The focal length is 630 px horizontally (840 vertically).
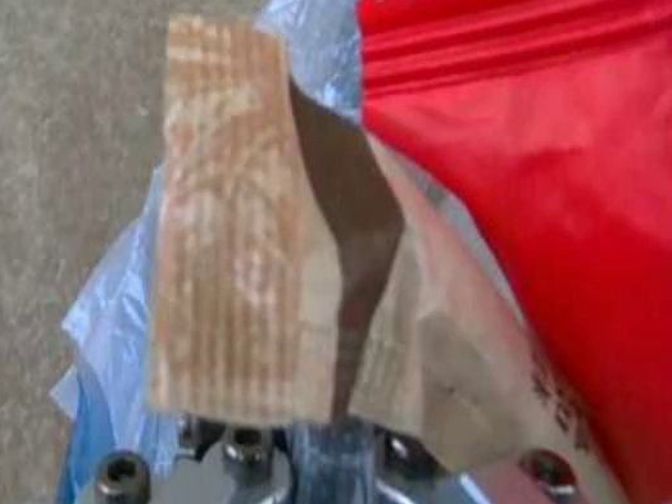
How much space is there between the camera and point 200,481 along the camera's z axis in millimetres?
88

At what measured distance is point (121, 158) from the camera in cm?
41.1

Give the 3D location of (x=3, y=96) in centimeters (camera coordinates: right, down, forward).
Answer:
(-22.4, -7.9, 39.9)

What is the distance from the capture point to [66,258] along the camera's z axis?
1.232 feet

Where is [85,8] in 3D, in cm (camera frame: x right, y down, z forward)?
(-18.2, -13.4, 44.2)

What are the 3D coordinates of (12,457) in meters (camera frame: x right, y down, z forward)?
(-0.182, 0.087, 0.328)

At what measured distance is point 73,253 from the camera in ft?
1.241

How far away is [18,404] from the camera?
338 mm

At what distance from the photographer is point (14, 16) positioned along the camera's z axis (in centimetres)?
42.3

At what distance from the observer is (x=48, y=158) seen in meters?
0.395

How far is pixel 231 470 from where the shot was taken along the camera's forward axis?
94mm

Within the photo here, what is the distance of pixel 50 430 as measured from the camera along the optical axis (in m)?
0.340
